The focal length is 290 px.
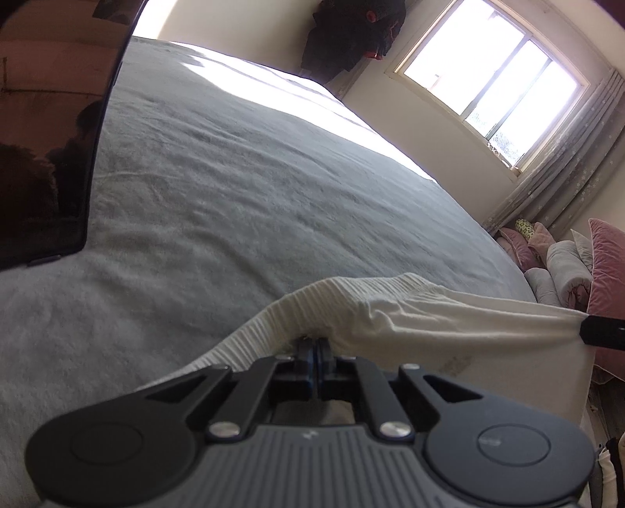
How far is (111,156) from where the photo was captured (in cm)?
16.7

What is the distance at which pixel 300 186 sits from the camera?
30.0 cm

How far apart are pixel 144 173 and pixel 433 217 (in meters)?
0.600

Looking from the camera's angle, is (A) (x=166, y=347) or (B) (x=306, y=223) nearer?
(A) (x=166, y=347)

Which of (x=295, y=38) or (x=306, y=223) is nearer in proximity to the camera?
(x=306, y=223)

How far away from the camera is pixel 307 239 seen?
0.232 meters

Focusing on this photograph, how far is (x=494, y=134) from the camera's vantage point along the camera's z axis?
1952 mm

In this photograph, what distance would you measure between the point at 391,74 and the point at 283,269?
8.362 ft

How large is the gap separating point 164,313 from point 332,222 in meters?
0.202

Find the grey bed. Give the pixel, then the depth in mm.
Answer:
[242, 187], 237 mm

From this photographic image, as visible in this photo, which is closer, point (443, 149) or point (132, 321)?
point (132, 321)

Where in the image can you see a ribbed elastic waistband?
(384, 288)

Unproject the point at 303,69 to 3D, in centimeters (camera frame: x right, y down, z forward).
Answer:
(-4.7, -151.7, 176.8)

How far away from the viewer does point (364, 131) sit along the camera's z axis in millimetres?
1049

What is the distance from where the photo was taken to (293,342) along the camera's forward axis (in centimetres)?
14.3

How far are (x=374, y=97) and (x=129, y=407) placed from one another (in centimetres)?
263.0

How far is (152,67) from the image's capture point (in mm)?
341

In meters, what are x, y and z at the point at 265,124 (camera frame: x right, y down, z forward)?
(-0.068, -0.229, 0.398)

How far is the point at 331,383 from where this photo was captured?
10.1 centimetres
